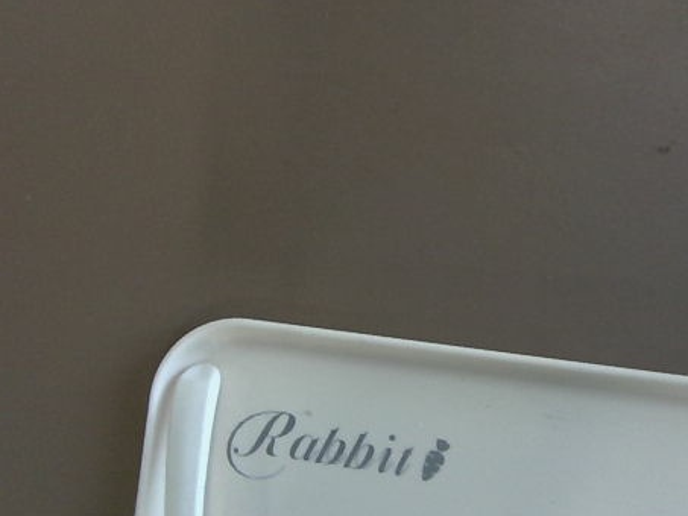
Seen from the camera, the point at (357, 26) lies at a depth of 28.7 cm.
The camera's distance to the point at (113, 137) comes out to 30.6 cm.
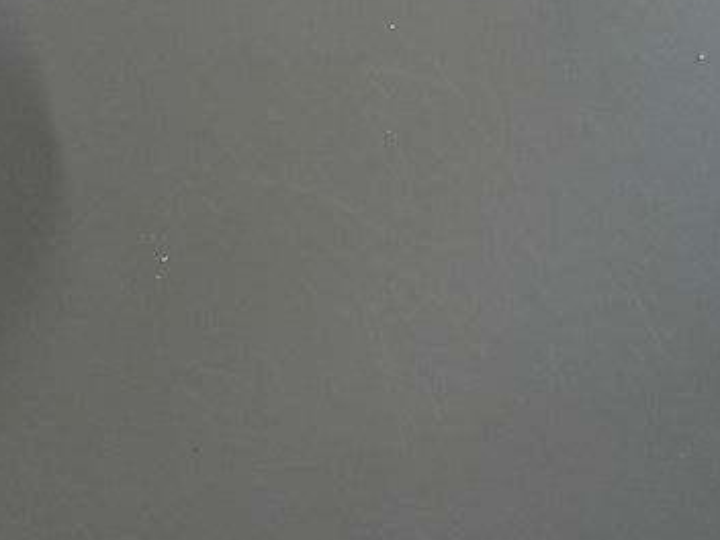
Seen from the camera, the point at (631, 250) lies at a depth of 35.8 cm.
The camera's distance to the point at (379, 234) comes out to 35.6 cm.
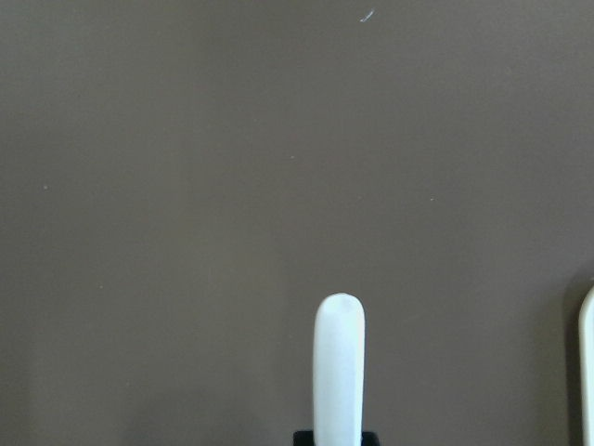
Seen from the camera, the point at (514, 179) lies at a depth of 25.1 cm.
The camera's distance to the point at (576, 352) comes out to 23.8 cm.
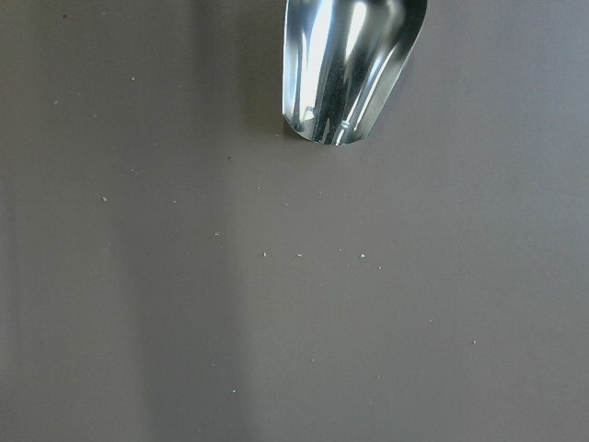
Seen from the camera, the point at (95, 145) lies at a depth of 34.6 cm.
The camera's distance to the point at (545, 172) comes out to 35.0 cm.
